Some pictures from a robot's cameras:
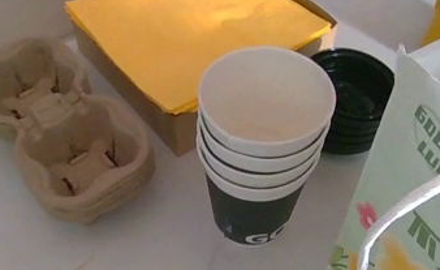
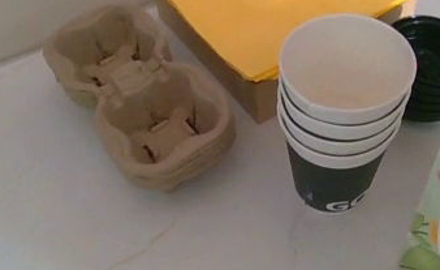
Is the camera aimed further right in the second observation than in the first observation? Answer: No.
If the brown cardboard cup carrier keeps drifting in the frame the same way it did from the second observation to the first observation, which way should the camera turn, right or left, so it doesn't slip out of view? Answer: Left.
